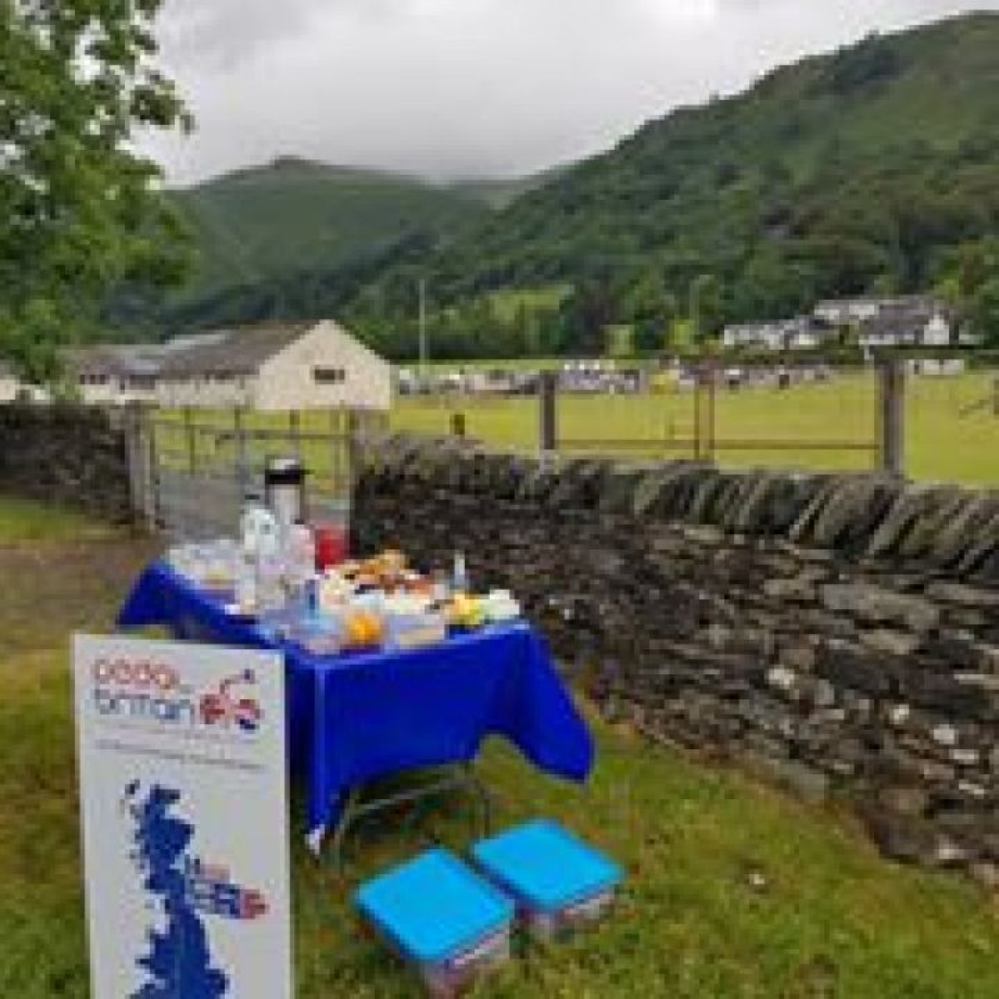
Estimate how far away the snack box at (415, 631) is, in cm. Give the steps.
Endpoints: (385, 632), (446, 630)
Physical size ≈ 24.5 cm
Apparent size = √((446 − 385)² + (632 − 630)²) = 61 px
Focal length ≈ 1330 px
Depth = focal length × physical size / apparent size = 1330 × 24.5 / 61 = 534.2 cm
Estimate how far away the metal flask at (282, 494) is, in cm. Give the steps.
Endpoints: (285, 456), (285, 524)
Physical size ≈ 35.9 cm
Apparent size = 524 − 456 = 68 px
Depth = focal length × physical size / apparent size = 1330 × 35.9 / 68 = 702.2 cm
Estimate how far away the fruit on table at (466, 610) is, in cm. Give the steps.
Endpoints: (448, 611), (485, 611)
Physical size ≈ 15.4 cm
Apparent size = 485 − 448 = 37 px
Depth = focal length × physical size / apparent size = 1330 × 15.4 / 37 = 553.6 cm
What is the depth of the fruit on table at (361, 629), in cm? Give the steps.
Endpoints: (343, 629), (384, 629)
Physical size ≈ 16.1 cm
Apparent size = 384 − 343 = 41 px
Depth = focal length × physical size / apparent size = 1330 × 16.1 / 41 = 522.3 cm
